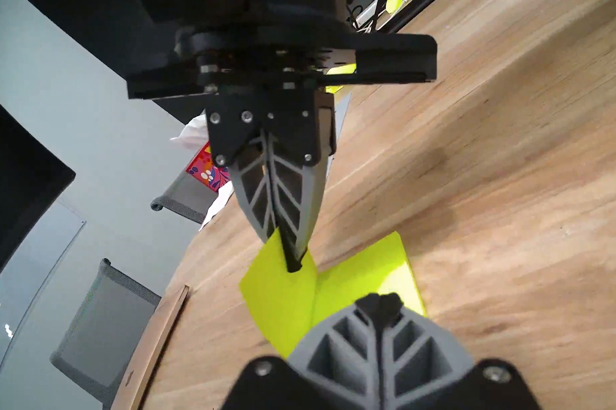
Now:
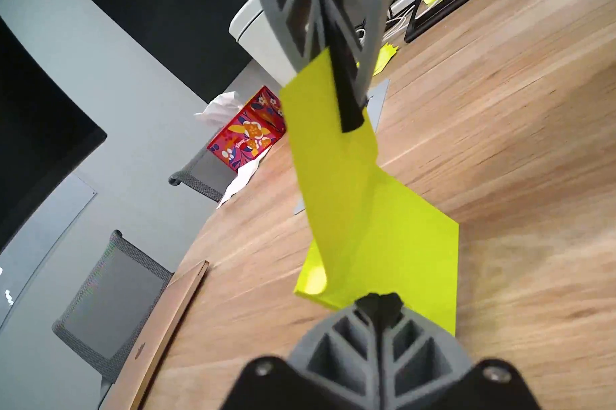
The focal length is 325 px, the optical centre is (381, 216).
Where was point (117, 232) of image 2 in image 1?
[105, 261]
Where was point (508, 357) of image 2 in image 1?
hidden
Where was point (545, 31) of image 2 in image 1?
[487, 37]
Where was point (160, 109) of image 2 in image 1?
[142, 133]
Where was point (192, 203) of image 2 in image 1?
[178, 225]
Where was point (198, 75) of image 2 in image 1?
[175, 97]
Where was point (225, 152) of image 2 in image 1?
[204, 174]
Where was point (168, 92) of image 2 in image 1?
[149, 116]
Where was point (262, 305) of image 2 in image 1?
[231, 327]
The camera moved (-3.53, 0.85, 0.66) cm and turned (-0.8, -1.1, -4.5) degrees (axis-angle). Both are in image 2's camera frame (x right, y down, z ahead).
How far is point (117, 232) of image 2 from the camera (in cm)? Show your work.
In image 1: (105, 261)
Lens distortion: too large to triangulate
Depth by eye: about 96.4 cm
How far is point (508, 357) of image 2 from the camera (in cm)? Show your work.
In image 1: hidden, so can't triangulate
Depth by eye: about 13.1 cm
